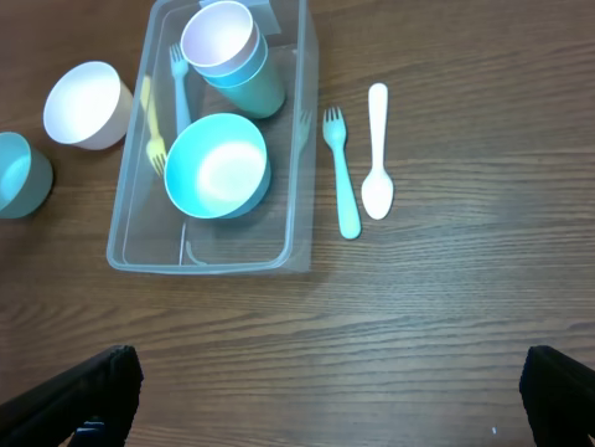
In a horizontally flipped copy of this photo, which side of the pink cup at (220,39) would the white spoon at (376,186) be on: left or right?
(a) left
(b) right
(a) left
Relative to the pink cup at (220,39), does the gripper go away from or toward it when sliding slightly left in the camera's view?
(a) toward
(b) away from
(a) toward
